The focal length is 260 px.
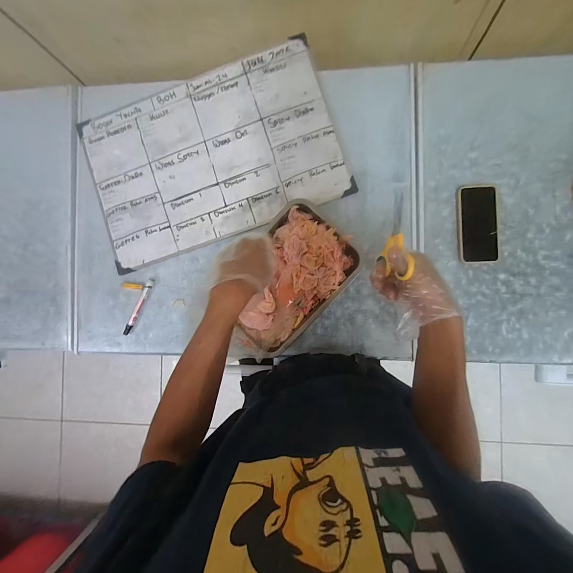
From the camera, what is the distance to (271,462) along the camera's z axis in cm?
25.2

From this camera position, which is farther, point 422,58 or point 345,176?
point 422,58

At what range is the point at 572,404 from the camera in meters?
1.28

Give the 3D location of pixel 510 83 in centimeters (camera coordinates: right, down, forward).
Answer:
(48.8, -44.1, 57.7)

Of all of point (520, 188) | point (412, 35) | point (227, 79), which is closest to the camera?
point (520, 188)

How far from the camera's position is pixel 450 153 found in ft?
1.94

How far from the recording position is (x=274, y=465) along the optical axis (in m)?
0.25

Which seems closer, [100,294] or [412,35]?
[100,294]

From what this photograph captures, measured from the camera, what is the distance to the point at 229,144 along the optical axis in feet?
2.05

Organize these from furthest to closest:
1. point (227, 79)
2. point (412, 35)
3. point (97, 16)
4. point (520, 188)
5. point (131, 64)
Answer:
point (131, 64) → point (97, 16) → point (412, 35) → point (227, 79) → point (520, 188)

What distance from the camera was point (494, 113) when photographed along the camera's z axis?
1.911 ft

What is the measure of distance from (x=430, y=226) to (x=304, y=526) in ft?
1.93

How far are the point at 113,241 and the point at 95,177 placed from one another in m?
0.17

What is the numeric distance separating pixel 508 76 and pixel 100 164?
37.59 inches

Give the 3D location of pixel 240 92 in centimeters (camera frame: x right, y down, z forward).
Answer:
(-10.9, -46.0, 62.8)

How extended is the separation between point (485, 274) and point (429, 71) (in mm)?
475

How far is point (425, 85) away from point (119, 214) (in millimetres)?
776

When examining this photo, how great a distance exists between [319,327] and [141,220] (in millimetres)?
491

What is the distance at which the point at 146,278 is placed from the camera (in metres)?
0.63

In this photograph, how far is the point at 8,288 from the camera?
67.3 centimetres

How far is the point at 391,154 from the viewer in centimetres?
60.3

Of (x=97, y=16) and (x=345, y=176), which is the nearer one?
(x=345, y=176)

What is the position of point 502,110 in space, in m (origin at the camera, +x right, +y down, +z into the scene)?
(0.473, -0.386, 0.580)
